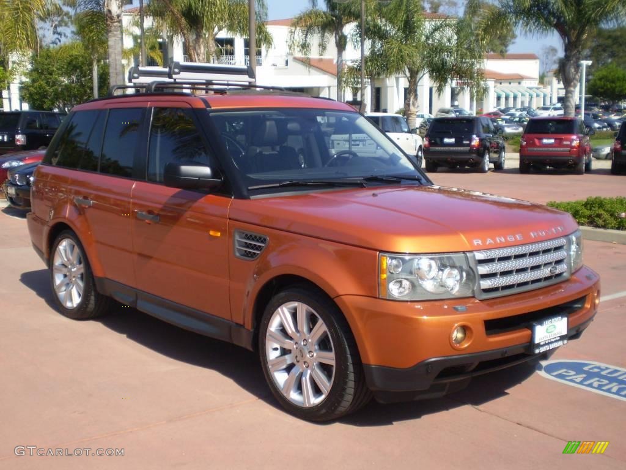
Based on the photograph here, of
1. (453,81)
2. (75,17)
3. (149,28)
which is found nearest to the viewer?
(75,17)

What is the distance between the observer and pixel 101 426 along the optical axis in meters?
4.51

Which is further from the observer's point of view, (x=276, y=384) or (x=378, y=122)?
(x=378, y=122)

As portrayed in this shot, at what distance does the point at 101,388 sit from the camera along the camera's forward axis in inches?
203

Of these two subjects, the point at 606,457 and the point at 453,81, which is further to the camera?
the point at 453,81

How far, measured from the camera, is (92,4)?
20.9m

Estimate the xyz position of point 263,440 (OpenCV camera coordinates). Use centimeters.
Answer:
(-28, 116, 430)

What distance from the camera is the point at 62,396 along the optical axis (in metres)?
5.00

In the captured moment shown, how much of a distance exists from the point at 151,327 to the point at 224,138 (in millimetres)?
2253

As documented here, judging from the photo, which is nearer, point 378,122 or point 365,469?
point 365,469

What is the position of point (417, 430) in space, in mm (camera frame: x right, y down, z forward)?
(607, 1137, 4449)

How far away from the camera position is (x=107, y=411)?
475 cm

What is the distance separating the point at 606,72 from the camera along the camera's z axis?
72312mm

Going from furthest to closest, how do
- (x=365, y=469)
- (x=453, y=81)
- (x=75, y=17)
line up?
(x=453, y=81) > (x=75, y=17) > (x=365, y=469)

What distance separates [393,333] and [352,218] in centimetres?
72

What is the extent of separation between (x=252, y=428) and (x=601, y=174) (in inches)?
813

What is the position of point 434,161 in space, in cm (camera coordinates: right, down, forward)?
(375, -226, 2348)

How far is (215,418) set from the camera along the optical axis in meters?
4.64

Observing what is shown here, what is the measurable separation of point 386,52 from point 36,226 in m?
27.9

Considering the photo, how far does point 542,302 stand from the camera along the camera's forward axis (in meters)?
4.38

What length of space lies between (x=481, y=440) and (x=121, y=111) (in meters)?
3.87

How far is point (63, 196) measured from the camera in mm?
6699

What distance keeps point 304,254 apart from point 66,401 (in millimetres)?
1889
